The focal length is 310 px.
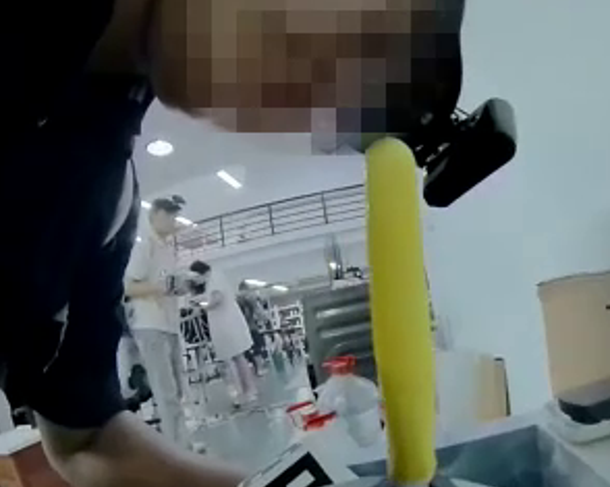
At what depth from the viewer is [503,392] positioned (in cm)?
79.2

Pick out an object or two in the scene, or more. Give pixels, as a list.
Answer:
- handle (399, 320)

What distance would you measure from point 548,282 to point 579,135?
0.956 ft

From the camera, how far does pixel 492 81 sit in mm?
742

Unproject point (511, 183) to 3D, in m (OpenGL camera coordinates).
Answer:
(0.514, 0.186, -0.712)

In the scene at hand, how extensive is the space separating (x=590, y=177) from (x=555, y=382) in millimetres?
427

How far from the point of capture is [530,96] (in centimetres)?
56.4

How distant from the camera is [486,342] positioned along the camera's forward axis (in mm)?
1009

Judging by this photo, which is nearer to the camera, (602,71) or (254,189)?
(602,71)

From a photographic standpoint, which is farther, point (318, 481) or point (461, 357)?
point (461, 357)

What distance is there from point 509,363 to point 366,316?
27.74 inches

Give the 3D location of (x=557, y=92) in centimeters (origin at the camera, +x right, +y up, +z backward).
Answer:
(42.9, 32.0, -45.9)

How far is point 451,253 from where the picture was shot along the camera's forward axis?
1.430m

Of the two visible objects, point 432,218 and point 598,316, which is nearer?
point 598,316

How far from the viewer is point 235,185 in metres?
6.679

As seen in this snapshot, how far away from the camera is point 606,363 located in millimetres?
292

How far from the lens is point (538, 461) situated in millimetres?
269

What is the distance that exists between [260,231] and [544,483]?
6433 mm
